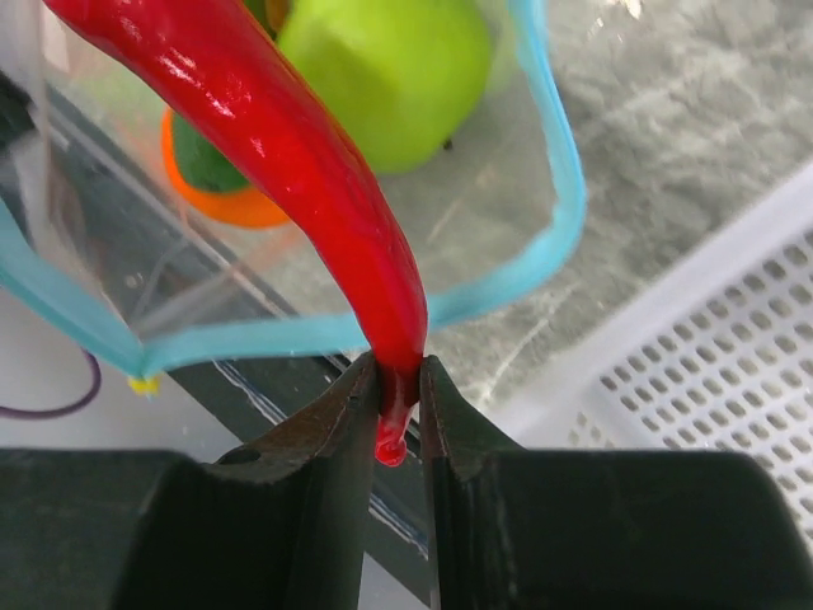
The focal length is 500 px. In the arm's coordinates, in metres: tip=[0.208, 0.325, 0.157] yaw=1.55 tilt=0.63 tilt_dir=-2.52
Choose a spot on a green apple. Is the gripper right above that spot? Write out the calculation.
Green apple: pixel (399, 69)
Spot straight below the gripper: (515, 246)
Error right in the picture ≈ -0.019 m
Error up in the picture ≈ 0.083 m
Picture right, in the arm's axes = (cos(yaw), sin(yaw)) = (cos(1.55), sin(1.55)) = (0.021, 1.000)
Picture up, in the arm's axes = (-sin(yaw), cos(yaw)) = (-1.000, 0.021)
Move = error right · picture right + error up · picture up = -0.019 · (0.021, 1.000) + 0.083 · (-1.000, 0.021) = (-0.083, -0.017) m
Target = tip + move = (0.208, 0.325) + (-0.083, -0.017) = (0.125, 0.308) m
Length of the move = √((-0.083)² + (-0.017)²) = 0.085 m
Lined up (within 0.02 m)? 0.085 ≥ 0.02, so no
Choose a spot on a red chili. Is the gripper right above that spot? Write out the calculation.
Red chili: pixel (201, 51)
Spot straight below the gripper: (515, 246)
Error right in the picture ≈ -0.012 m
Error up in the picture ≈ 0.081 m
Picture right, in the arm's axes = (cos(yaw), sin(yaw)) = (cos(1.55), sin(1.55)) = (0.021, 1.000)
Picture up, in the arm's axes = (-sin(yaw), cos(yaw)) = (-1.000, 0.021)
Move = error right · picture right + error up · picture up = -0.012 · (0.021, 1.000) + 0.081 · (-1.000, 0.021) = (-0.081, -0.010) m
Target = tip + move = (0.208, 0.325) + (-0.081, -0.010) = (0.127, 0.315) m
Length of the move = √((-0.081)² + (-0.010)²) = 0.082 m
Lined up (within 0.02 m)? 0.082 ≥ 0.02, so no
